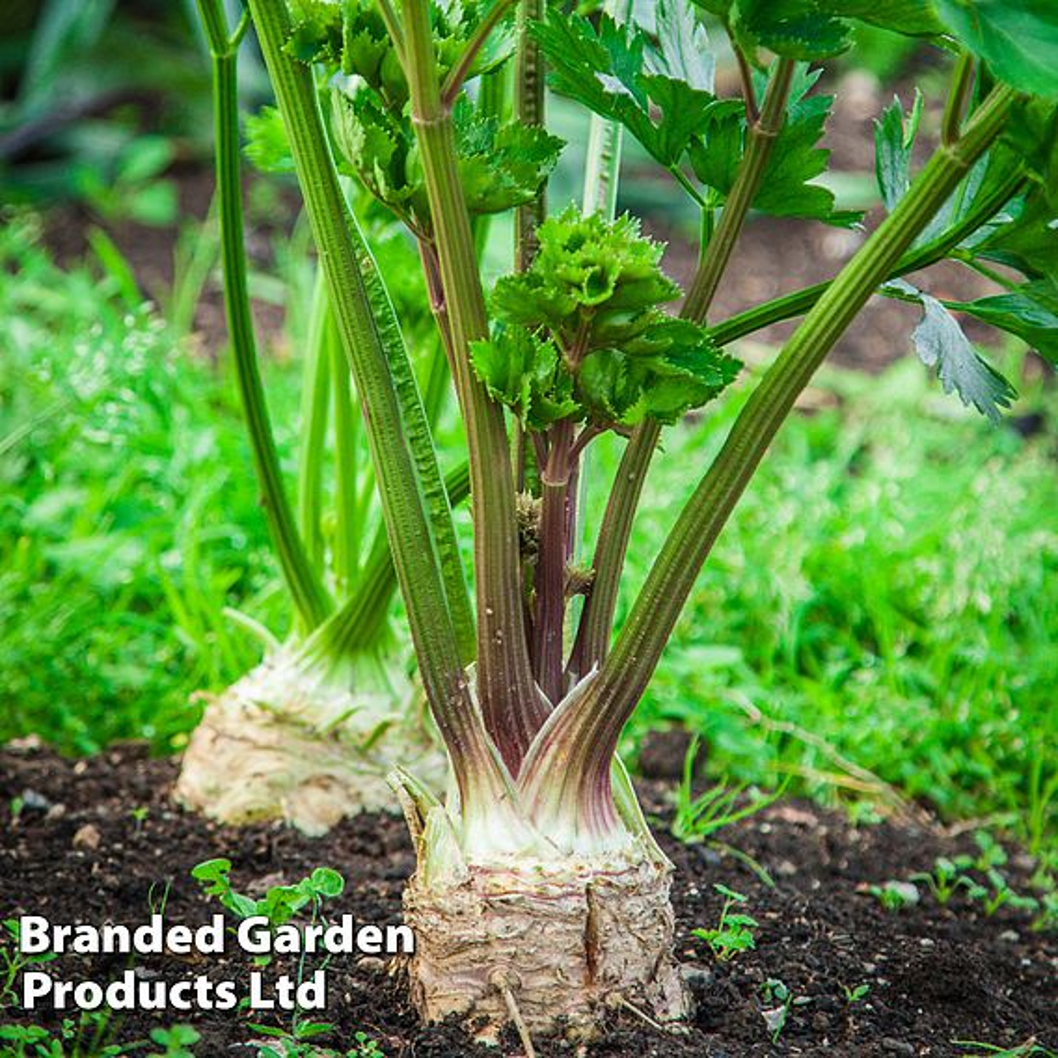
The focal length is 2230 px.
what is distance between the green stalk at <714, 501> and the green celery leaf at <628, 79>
15.9 cm.

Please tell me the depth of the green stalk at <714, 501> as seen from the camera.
82.8 cm.

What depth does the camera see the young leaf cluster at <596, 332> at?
80.9 cm.

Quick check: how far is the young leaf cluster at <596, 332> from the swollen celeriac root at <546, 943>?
23.4 cm.

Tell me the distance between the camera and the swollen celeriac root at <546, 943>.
85.0 cm.

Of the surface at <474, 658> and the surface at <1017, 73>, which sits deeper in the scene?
The surface at <474, 658>.

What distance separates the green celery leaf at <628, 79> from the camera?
82.2 cm.

